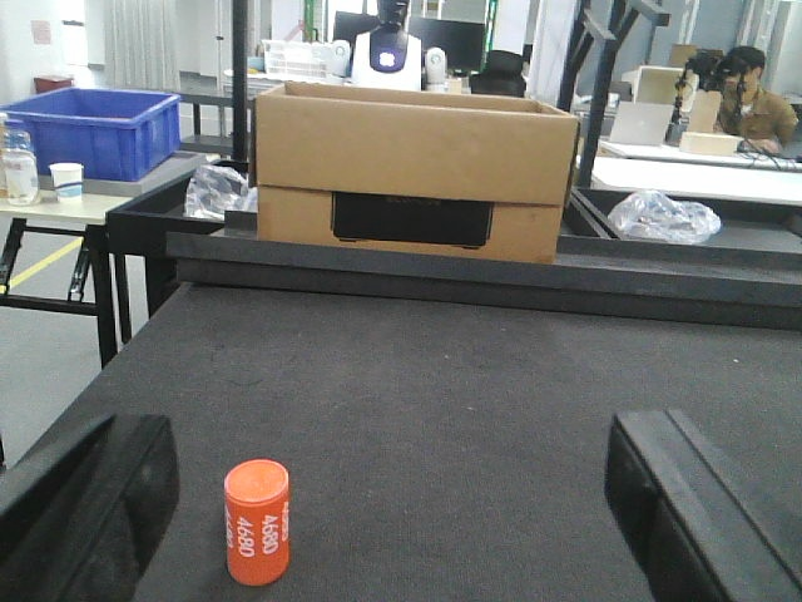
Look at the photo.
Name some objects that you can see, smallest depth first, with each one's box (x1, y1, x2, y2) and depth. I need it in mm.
- orange cylindrical bottle: [224, 459, 289, 586]; 439 mm
- brown cardboard box: [256, 84, 578, 262]; 877 mm
- paper cup: [49, 163, 83, 202]; 1396 mm
- clear plastic bag: [184, 166, 257, 221]; 1407 mm
- blue plastic bin: [3, 88, 180, 182]; 1466 mm
- clear plastic bag: [609, 189, 722, 245]; 1657 mm

